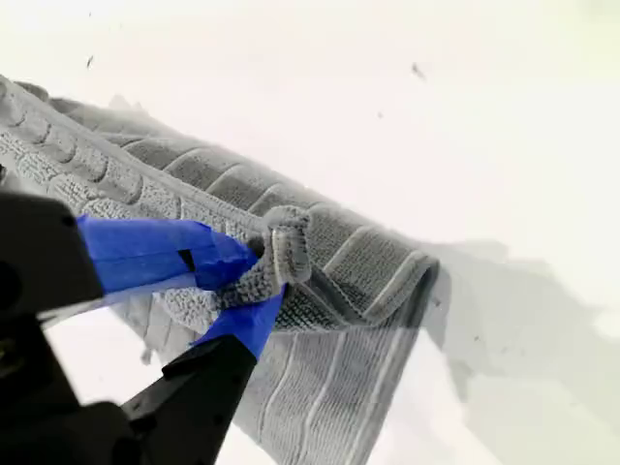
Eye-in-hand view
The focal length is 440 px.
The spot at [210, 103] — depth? About 0.239 meters.
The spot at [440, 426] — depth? About 0.180 meters.
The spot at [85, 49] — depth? About 0.299 meters.
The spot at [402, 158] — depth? About 0.182 meters.
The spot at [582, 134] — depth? About 0.143 meters.
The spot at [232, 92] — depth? About 0.231 meters.
